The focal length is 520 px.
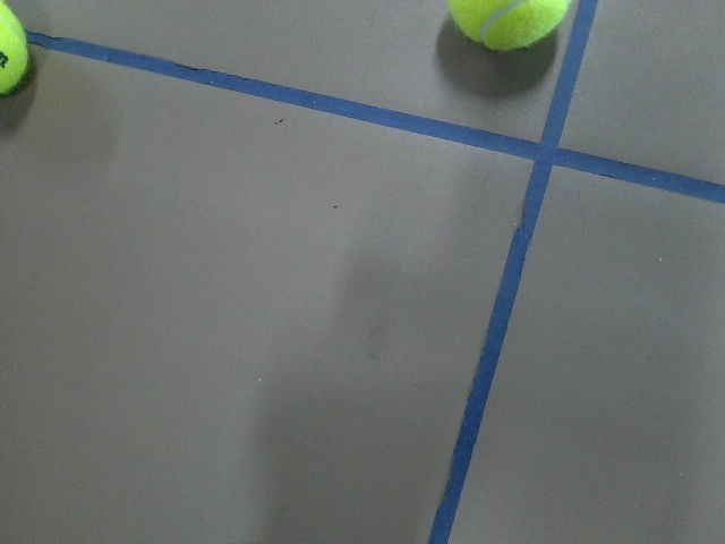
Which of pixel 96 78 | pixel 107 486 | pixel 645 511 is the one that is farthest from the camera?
pixel 96 78

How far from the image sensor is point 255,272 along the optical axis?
0.316 meters

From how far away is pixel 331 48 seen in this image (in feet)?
1.059

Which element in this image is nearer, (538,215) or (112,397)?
(538,215)

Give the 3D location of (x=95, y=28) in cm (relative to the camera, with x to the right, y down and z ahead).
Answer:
(-18.0, -16.2, 35.1)

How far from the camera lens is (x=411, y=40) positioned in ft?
1.035

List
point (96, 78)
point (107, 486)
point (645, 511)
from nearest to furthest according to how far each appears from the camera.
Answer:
1. point (645, 511)
2. point (107, 486)
3. point (96, 78)

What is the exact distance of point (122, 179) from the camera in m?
0.336

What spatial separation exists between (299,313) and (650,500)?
0.213 metres

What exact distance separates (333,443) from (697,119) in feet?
0.888

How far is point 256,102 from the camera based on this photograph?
32.7 cm

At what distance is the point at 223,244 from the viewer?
0.321 meters

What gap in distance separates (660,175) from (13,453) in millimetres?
421

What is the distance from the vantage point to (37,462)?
325 millimetres

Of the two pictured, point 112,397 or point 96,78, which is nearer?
point 112,397

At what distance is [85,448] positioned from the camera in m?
0.321

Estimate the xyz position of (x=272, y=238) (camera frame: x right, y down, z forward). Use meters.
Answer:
(-0.055, -0.019, 0.316)

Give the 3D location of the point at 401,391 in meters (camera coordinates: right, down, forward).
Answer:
(0.021, 0.069, 0.296)

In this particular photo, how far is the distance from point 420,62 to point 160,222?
0.188 metres

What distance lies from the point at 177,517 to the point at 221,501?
0.096 feet

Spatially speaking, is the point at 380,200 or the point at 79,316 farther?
the point at 79,316

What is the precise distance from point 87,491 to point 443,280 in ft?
0.821

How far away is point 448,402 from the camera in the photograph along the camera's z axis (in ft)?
0.956
